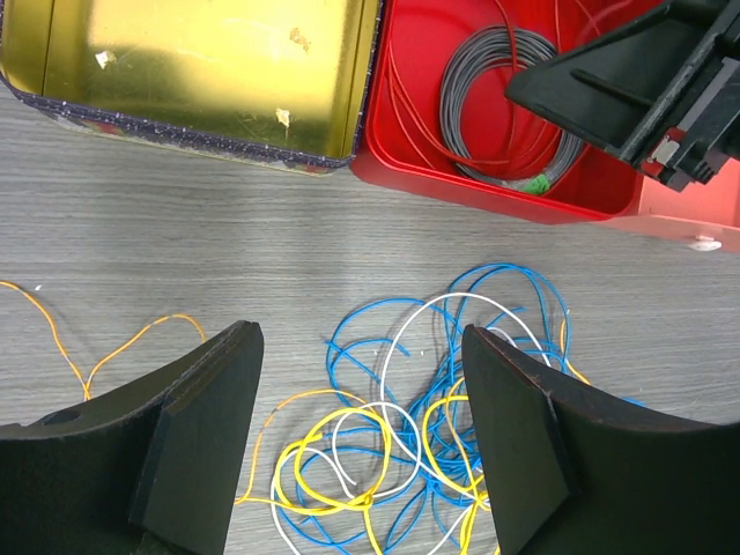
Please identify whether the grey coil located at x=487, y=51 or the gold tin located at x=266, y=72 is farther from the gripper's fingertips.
The grey coil.

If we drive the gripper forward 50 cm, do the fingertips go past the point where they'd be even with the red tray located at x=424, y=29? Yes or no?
Yes.

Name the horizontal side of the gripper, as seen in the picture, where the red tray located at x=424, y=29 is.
Right.

